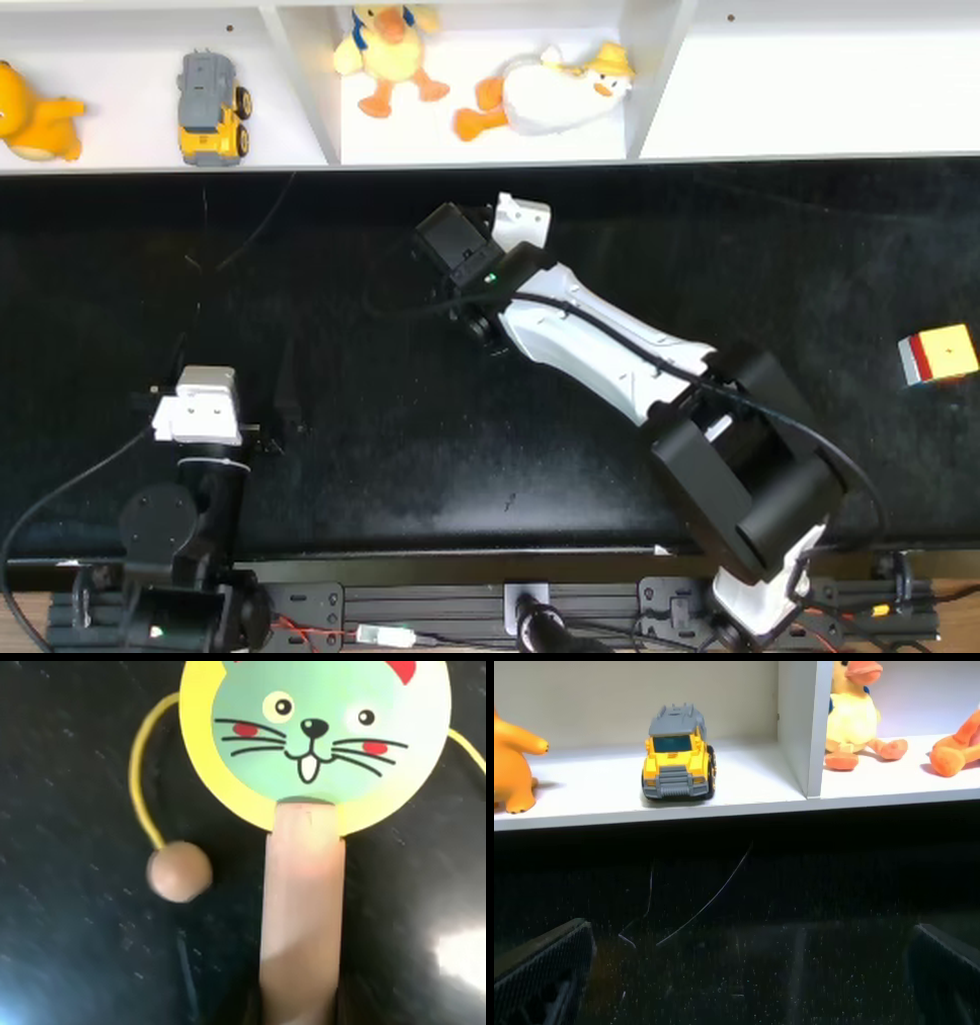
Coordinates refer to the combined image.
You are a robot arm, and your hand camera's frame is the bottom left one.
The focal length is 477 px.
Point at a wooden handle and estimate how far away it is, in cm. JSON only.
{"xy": [300, 931], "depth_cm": 8.5}
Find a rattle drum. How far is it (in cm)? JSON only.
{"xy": [315, 715], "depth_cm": 8.5}
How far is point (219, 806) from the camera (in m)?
0.10
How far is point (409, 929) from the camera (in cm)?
10.1
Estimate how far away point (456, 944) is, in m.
0.10
